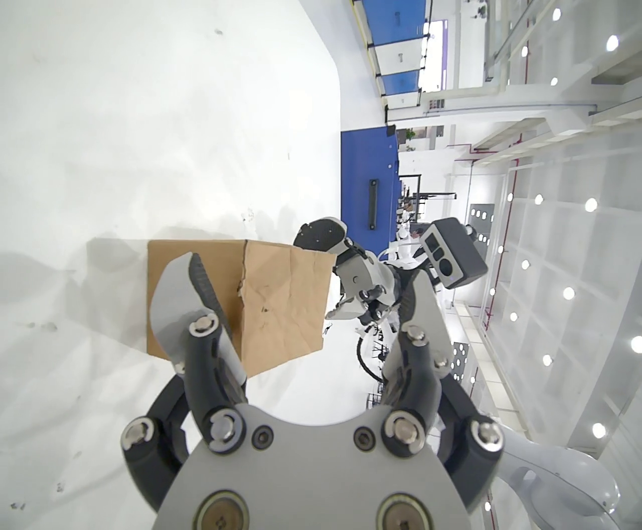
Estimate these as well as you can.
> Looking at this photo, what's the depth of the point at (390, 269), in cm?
31.8 cm.
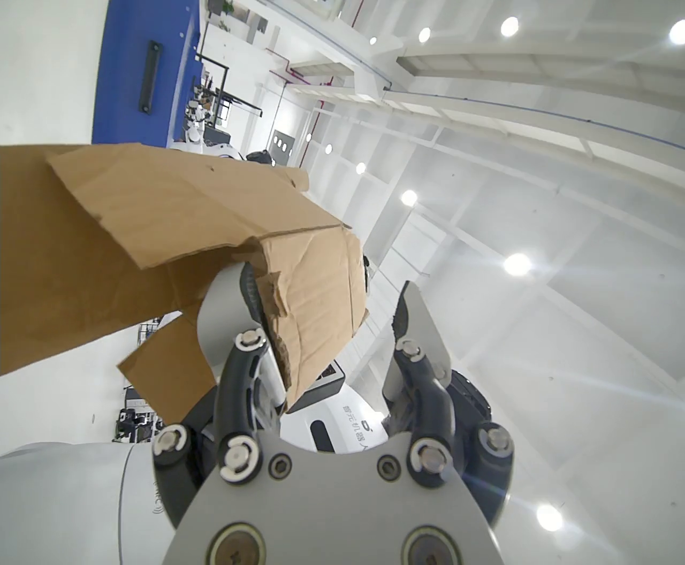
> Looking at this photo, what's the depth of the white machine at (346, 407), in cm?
44.3 cm.
